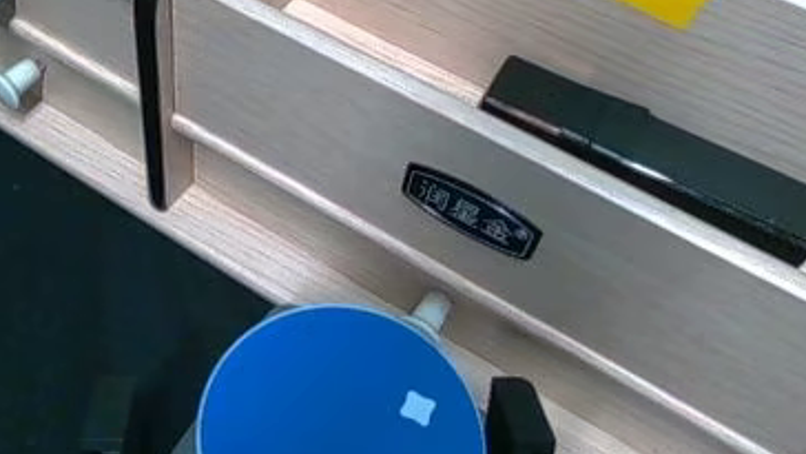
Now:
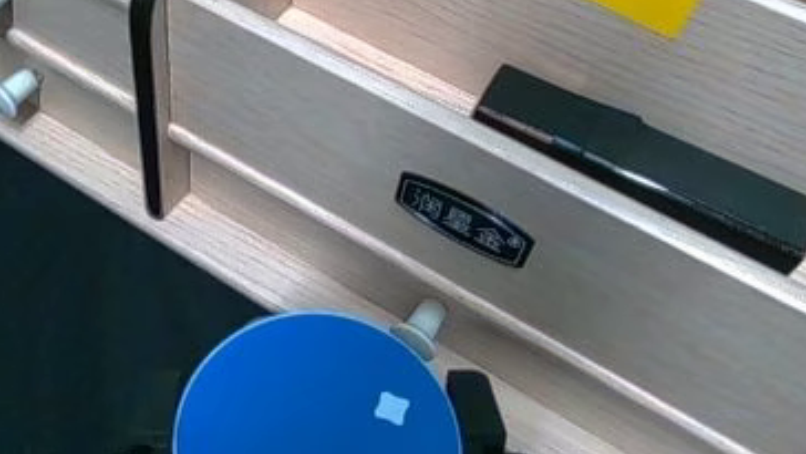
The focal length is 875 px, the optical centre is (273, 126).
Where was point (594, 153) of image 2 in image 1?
[602, 145]
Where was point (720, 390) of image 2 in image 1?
[729, 384]
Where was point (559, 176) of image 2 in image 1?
[567, 166]
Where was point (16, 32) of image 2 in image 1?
[19, 21]
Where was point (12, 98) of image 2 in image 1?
[14, 88]
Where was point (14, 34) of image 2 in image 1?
[17, 23]
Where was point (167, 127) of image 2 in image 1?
[171, 117]
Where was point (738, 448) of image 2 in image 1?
[745, 442]
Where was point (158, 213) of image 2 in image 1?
[161, 205]
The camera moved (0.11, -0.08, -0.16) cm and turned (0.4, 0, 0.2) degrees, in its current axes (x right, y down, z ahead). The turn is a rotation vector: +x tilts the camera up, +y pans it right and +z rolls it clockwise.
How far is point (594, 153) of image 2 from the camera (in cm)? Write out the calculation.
Match in image 1: (602, 145)
Lens distortion: small
Without the rotation = (602, 145) rotated by (-0.4, 0, -0.2) degrees = (602, 150)
Shift in x = 602 - 594 = 8 px, too small to triangulate
Depth by eye ≈ 19.9 cm
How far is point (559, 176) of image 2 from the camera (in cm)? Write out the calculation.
Match in image 1: (567, 166)
Lens distortion: small
Without the rotation = (567, 166) rotated by (-0.4, 0, -0.2) degrees = (567, 171)
Shift in x = 567 - 559 = 8 px, too small to triangulate
Depth by eye ≈ 16.1 cm
